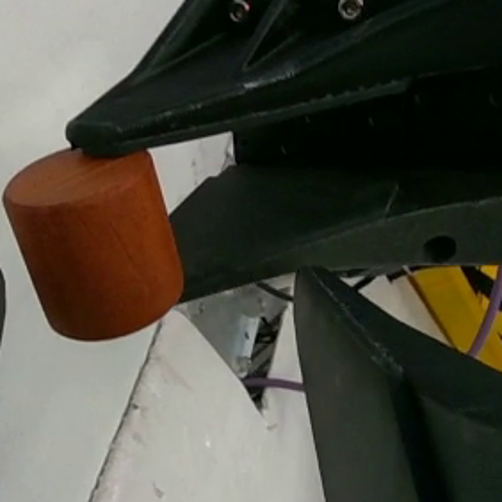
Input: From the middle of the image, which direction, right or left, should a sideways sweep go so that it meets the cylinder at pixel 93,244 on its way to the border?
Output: left
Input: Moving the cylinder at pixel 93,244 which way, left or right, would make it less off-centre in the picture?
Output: right
